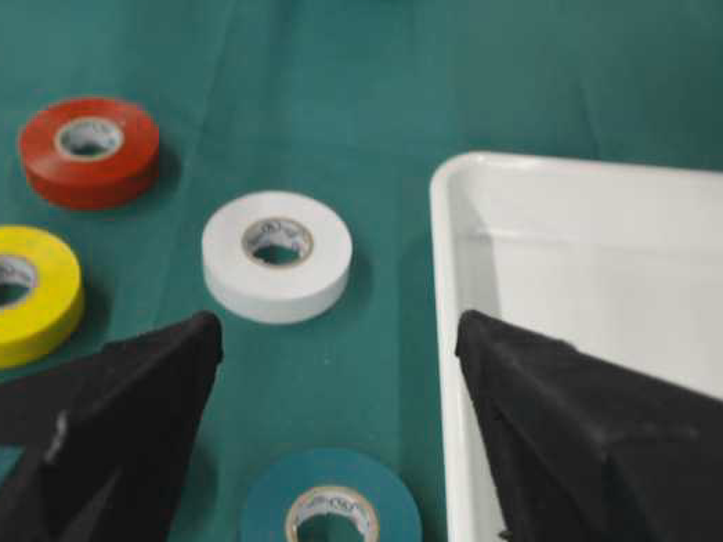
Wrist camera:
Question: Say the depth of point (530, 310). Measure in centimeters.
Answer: 46.6 cm.

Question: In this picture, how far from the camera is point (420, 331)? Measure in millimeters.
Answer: 449 mm.

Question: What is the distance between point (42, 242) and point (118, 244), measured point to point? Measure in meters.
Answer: 0.042 m.

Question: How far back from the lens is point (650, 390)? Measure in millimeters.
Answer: 106 mm.

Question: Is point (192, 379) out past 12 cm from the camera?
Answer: Yes.

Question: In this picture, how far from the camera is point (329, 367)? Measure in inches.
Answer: 16.9 in.

